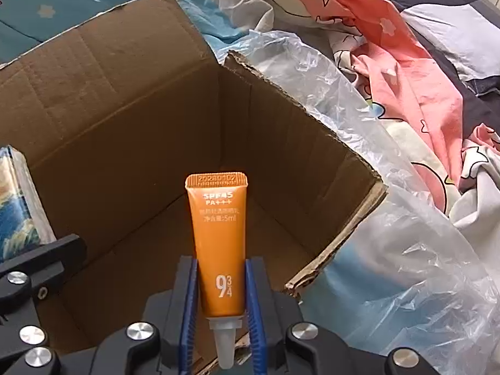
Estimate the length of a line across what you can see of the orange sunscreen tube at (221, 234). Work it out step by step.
Real span ≈ 6.8 cm
Edge pixels: (214, 172), (235, 340)
Span in the image = √((235 − 214)² + (340 − 172)²) = 169 px
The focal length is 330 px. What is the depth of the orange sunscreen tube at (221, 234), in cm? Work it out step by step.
Distance = focal length × real span / span in the image = 330 × 6.8 / 169 = 13.3 cm
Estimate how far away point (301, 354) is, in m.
0.07
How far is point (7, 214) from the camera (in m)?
0.12
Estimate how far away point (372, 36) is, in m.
0.49
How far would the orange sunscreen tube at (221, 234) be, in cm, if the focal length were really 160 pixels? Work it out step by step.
Distance = focal length × real span / span in the image = 160 × 6.8 / 169 = 6.4 cm
